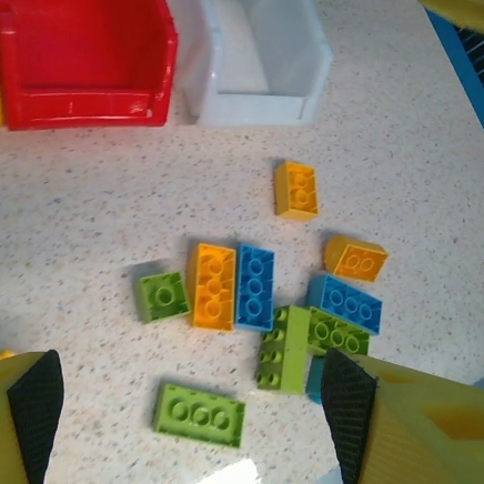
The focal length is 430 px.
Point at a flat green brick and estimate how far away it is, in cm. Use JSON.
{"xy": [199, 413], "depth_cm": 30.1}
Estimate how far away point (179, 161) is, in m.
0.373
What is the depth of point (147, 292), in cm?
30.7
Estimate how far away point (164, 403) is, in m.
0.294
